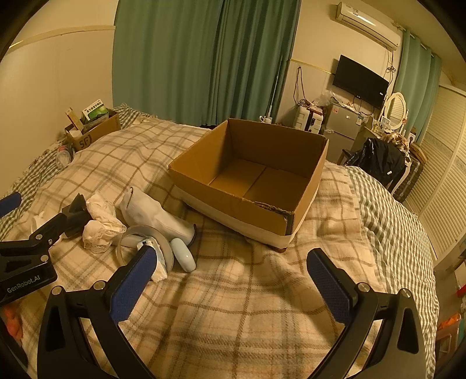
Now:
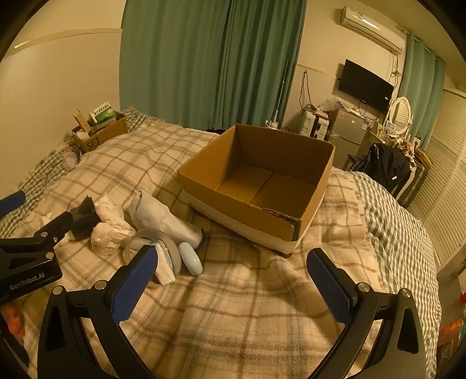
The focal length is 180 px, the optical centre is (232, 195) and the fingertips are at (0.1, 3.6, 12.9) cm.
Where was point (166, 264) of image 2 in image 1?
[158, 261]
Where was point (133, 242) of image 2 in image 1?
[125, 239]
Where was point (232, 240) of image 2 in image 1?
[225, 236]
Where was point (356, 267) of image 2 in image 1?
[352, 261]
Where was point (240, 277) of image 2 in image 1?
[233, 273]
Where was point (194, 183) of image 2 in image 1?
[186, 178]
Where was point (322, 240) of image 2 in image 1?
[317, 234]
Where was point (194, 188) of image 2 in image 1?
[186, 183]
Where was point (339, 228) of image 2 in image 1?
[334, 222]
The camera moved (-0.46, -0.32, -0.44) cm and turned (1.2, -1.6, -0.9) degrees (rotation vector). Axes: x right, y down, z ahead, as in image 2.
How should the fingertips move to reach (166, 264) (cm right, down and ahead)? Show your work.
Match in image 1: (158, 261)
Lens distortion: too large to triangulate
Depth ≈ 19.6 cm
Right of the camera ≈ -8.0 cm
Down from the camera ≈ 8.3 cm
Offset = (right, down, depth) − fingertips = (-8.0, 8.3, 19.6) − (0.1, 3.6, 12.9) = (-8.1, 4.7, 6.7) cm
Between the fingers? no
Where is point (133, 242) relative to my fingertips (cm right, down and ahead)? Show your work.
Match in image 1: (125, 239)
Lens distortion: too large to triangulate
Depth ≈ 22.0 cm
Right of the camera ≈ -13.9 cm
Down from the camera ≈ 6.6 cm
Offset = (right, down, depth) − fingertips = (-13.9, 6.6, 22.0) − (0.1, 3.6, 12.9) = (-14.0, 3.0, 9.1) cm
Between the fingers? no
